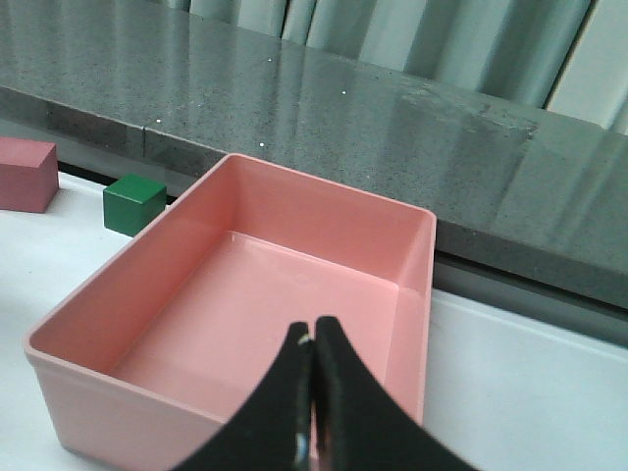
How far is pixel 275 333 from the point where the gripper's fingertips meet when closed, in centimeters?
34.6

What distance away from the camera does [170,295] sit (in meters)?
0.46

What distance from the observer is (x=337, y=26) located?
3.578 ft

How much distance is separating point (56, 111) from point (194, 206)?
256 millimetres

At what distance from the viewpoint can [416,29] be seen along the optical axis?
1.05m

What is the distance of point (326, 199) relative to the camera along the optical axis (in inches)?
20.70

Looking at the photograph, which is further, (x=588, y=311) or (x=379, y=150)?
(x=379, y=150)

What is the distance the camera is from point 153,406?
0.27 m

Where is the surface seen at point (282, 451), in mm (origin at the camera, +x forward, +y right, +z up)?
(65, -5, -30)

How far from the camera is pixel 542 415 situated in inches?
17.37

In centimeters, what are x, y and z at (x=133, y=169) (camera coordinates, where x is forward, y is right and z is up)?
(59.3, -22.6, 6.9)

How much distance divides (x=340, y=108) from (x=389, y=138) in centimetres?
11.7

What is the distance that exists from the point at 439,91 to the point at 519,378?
660mm

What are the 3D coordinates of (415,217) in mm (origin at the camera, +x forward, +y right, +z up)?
(510, 104, 8)

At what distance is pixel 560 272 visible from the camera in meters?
0.51

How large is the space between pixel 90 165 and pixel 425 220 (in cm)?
41.8

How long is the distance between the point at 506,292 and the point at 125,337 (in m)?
0.40

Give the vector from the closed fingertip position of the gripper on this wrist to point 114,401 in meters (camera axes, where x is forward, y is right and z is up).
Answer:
(0.165, -0.119, -0.071)

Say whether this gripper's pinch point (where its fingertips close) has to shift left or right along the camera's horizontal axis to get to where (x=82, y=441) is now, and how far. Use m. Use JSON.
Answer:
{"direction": "left", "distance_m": 0.155}

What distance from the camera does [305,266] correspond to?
0.55 meters

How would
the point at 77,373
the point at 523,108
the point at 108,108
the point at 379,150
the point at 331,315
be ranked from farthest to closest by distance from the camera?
the point at 523,108 > the point at 379,150 > the point at 108,108 > the point at 331,315 > the point at 77,373

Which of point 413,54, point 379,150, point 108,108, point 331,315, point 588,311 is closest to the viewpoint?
point 331,315

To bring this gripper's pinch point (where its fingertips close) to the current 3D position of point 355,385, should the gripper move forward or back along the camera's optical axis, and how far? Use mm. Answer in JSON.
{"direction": "back", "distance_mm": 34}

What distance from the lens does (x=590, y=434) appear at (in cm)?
43.2

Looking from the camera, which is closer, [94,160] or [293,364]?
[293,364]

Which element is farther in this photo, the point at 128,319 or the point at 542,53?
the point at 542,53

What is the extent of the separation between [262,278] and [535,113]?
72.9cm
